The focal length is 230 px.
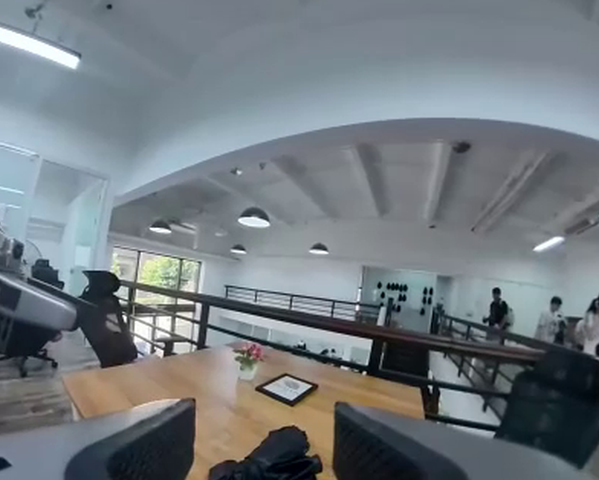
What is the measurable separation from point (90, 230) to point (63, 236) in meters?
0.681

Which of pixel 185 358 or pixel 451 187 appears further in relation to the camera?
pixel 451 187

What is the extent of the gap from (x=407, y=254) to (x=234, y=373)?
18.686 feet

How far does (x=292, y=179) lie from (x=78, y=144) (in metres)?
3.597

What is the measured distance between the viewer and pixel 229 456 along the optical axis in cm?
32.5

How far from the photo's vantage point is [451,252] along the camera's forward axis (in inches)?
204.44

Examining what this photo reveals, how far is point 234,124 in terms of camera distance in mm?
1852

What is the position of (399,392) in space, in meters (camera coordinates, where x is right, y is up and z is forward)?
(0.440, -0.602, 0.801)

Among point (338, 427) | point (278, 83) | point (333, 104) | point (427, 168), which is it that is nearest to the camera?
point (338, 427)

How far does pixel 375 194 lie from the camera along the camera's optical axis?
5156mm

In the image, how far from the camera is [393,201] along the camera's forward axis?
17.541ft

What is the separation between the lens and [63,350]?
1.721 meters

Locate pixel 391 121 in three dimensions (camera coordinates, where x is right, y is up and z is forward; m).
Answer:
(0.534, 0.690, 1.295)

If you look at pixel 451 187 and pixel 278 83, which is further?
pixel 451 187

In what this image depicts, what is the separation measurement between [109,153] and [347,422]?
12.058ft

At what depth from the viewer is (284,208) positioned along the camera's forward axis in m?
6.046

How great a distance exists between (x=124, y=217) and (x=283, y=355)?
17.076 feet

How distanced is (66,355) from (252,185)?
14.951ft

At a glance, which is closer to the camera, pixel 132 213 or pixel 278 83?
pixel 278 83

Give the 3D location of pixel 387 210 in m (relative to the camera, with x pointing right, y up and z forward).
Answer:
(2.166, 0.773, 5.761)

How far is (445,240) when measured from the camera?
531.0 centimetres

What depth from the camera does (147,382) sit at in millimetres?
534

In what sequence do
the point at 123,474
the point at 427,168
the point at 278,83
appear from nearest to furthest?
1. the point at 123,474
2. the point at 278,83
3. the point at 427,168
